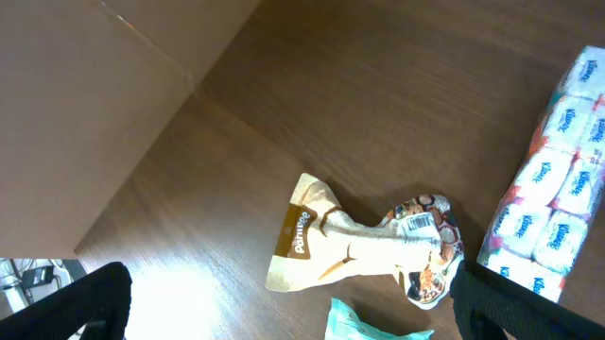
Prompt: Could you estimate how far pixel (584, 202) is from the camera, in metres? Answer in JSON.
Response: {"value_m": 0.267}

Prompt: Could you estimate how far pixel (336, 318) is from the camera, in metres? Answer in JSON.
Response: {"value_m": 0.345}

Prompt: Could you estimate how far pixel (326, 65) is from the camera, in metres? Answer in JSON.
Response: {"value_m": 0.488}

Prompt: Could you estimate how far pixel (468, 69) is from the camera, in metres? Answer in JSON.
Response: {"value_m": 0.405}

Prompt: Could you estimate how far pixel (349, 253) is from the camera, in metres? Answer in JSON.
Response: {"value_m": 0.364}

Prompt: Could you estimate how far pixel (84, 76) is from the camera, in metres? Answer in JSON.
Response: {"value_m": 0.431}

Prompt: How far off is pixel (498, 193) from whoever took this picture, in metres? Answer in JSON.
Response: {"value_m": 0.350}

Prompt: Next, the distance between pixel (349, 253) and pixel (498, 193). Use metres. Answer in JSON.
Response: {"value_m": 0.185}

